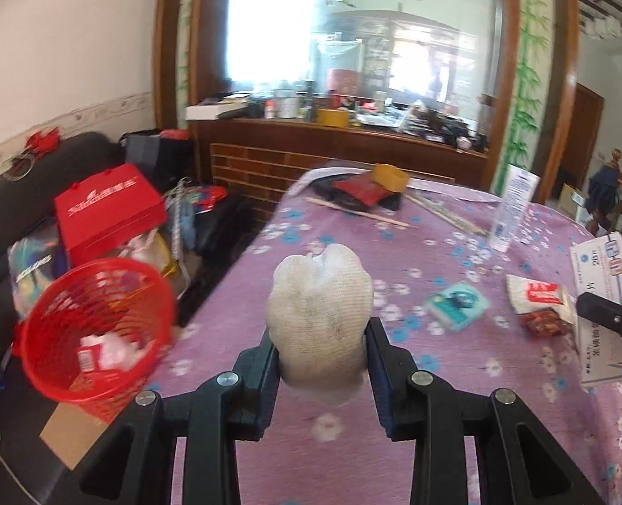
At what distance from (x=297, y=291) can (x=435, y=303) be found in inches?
10.05

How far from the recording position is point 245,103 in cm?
97.9

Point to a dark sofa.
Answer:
(2, 231)

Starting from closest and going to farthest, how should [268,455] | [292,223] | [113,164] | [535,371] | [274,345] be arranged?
[274,345], [268,455], [535,371], [292,223], [113,164]

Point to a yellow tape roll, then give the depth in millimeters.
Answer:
[388,176], 505 millimeters

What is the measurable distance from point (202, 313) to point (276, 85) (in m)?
1.068

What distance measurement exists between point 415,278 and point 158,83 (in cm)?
140.1

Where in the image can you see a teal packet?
(455, 305)

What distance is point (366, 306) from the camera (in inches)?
4.18

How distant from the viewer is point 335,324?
96mm

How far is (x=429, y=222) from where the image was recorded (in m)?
0.505

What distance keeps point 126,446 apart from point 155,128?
1485 millimetres

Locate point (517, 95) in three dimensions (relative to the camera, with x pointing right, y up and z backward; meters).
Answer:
(0.766, 0.597, -0.715)

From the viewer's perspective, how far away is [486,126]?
0.775 m

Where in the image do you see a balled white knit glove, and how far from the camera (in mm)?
[320,309], 97 mm

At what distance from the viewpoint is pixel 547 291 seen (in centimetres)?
29.2

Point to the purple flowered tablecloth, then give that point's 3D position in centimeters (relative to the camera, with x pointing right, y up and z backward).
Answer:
(373, 475), at (4.5, -16.9, -15.9)

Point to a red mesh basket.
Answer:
[95,327]

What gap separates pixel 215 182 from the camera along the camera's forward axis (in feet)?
3.949

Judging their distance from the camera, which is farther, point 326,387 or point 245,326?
point 245,326

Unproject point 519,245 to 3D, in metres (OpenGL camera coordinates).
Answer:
(0.428, 0.014, -0.462)

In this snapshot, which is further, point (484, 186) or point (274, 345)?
point (484, 186)

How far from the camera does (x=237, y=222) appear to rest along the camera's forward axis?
1.066 meters
